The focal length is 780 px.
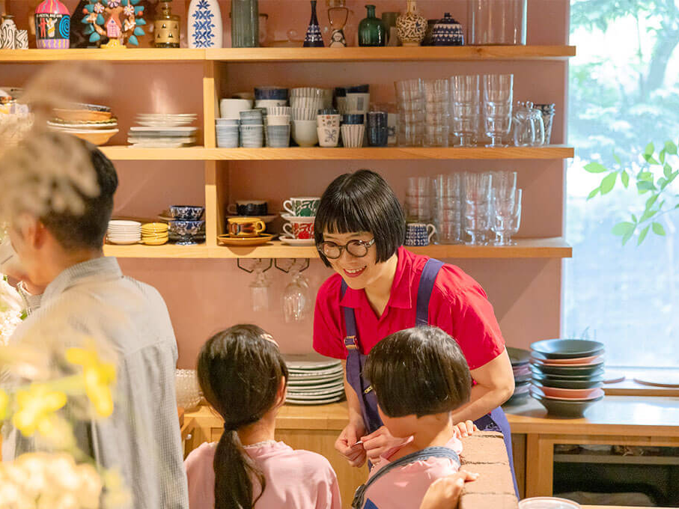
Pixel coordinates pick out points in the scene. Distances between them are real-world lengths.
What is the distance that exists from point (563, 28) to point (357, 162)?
91cm

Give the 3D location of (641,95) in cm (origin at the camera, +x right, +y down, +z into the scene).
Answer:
(119, -63, 308)

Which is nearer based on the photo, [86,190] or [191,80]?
[86,190]

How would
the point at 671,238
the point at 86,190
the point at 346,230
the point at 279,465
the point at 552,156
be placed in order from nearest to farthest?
1. the point at 86,190
2. the point at 279,465
3. the point at 346,230
4. the point at 552,156
5. the point at 671,238

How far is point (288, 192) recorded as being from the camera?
3010 mm

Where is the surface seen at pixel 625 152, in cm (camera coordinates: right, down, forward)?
(114, -41, 311)

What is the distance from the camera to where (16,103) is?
35cm

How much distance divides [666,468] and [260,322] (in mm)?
1569

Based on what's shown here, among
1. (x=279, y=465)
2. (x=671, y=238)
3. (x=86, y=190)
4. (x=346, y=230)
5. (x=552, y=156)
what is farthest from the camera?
(x=671, y=238)

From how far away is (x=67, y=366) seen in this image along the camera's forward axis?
0.36 m

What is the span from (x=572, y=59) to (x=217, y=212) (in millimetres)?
1509

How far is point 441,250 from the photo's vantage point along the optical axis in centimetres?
268

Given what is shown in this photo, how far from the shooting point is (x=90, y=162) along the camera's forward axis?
0.37m

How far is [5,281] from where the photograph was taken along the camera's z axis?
0.92m

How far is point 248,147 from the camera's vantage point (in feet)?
8.87

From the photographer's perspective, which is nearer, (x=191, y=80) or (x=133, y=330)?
(x=133, y=330)

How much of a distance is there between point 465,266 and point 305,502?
177cm

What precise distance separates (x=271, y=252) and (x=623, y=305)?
1484 millimetres

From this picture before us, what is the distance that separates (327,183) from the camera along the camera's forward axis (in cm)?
302

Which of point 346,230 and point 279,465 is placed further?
point 346,230

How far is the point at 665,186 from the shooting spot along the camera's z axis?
3.10 meters

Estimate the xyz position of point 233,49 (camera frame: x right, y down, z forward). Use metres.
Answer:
(-0.36, -0.69, 2.63)

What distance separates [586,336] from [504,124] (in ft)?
3.28
